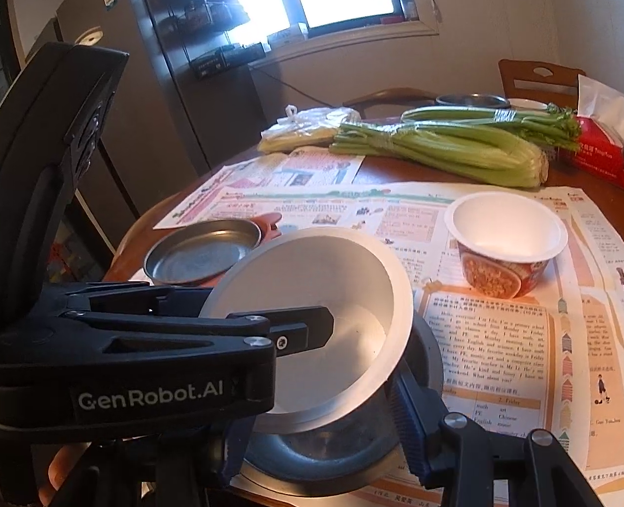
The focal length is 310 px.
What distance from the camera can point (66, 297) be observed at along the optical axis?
0.095 m

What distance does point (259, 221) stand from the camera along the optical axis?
1.164 feet

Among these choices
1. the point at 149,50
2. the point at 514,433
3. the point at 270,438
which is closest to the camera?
the point at 514,433

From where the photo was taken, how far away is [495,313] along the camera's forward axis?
203 millimetres

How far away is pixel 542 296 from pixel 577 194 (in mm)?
232

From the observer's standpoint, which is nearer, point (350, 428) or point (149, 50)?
point (350, 428)

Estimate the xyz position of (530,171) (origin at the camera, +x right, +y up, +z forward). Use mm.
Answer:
(272, 112, 303)

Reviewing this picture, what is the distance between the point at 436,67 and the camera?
1.121m

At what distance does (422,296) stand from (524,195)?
0.233m

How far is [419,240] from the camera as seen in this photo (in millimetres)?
300

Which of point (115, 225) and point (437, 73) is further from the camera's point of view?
point (115, 225)

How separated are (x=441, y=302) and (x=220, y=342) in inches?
7.99

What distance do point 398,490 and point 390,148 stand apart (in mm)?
474

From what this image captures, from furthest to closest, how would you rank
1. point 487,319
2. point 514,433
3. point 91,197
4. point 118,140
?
1. point 91,197
2. point 118,140
3. point 487,319
4. point 514,433

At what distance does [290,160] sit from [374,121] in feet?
0.997

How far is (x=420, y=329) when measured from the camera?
0.560 feet

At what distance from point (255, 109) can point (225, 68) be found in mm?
426

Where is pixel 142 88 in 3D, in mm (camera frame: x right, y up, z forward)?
(-602, 600, 845)

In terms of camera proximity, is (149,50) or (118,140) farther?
(118,140)

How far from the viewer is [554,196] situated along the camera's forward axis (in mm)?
304

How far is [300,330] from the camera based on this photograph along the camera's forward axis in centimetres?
11.3

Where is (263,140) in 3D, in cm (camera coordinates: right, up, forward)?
(-10.8, 25.4, 64.7)

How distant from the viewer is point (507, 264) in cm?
18.4
